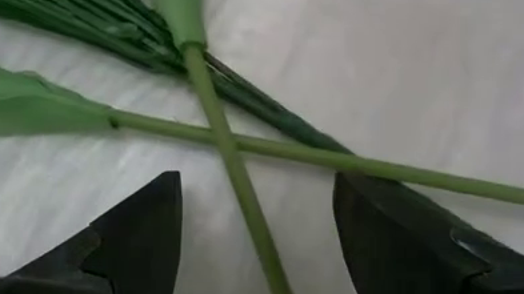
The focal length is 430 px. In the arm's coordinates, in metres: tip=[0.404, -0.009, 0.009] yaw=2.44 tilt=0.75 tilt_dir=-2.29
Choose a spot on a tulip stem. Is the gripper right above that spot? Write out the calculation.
Tulip stem: pixel (235, 174)
Spot straight below the gripper: (257, 198)
Gap right in the image ≈ -0.006 m
Gap up in the image ≈ 0.007 m
Image right, in the arm's axes = (cos(yaw), sin(yaw)) = (cos(2.44), sin(2.44)) = (-0.764, 0.645)
Image up, in the arm's axes = (-sin(yaw), cos(yaw)) = (-0.645, -0.764)
Move = gap right × image right + gap up × image up = -0.006 × (-0.764, 0.645) + 0.007 × (-0.645, -0.764) = (0.000, -0.009) m
New position = tip + move = (0.404, -0.009) + (0.000, -0.009) = (0.404, -0.018) m
Distance to move = √(0.000² + (-0.009)²) = 0.009 m
Lined up (within 0.02 m)? 0.009 < 0.02, so yes
